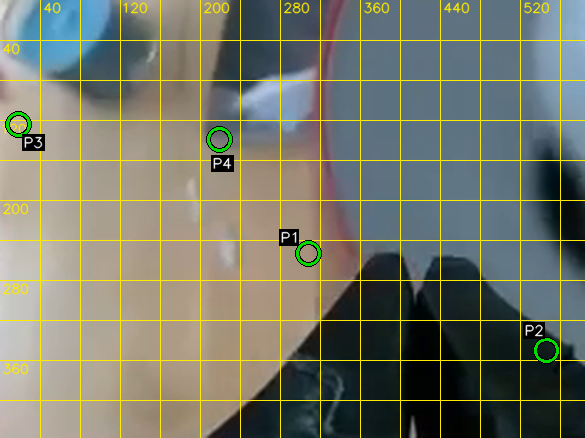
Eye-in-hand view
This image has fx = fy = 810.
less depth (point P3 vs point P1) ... Point P1
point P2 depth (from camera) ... 75 mm
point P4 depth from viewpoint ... 322 mm
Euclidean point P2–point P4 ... 256 mm
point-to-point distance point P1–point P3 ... 171 mm
